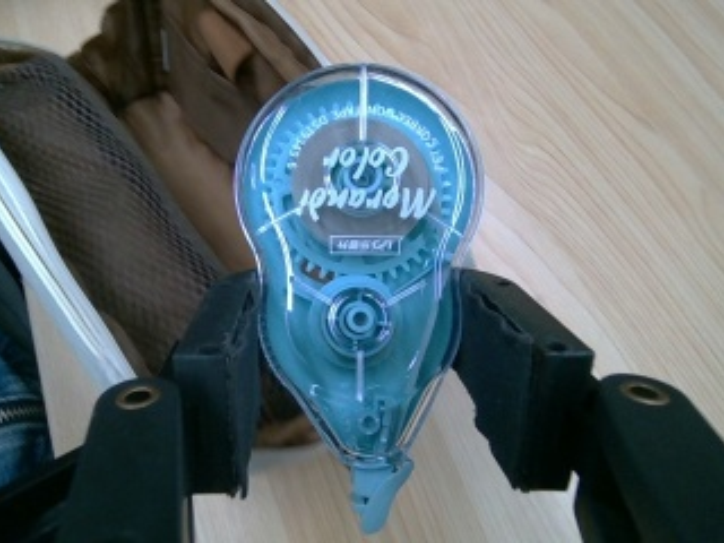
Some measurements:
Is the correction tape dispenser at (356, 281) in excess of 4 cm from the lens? yes
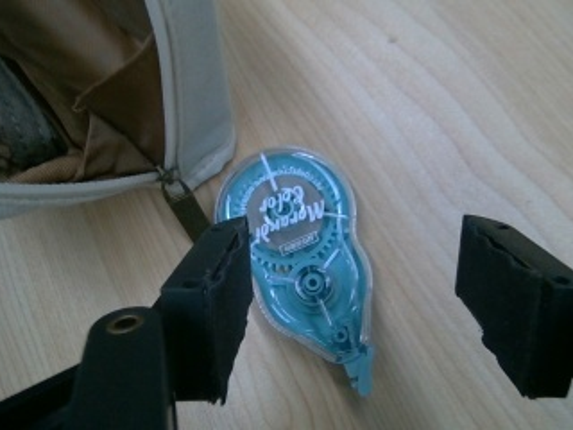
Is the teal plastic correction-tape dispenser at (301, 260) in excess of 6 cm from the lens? yes
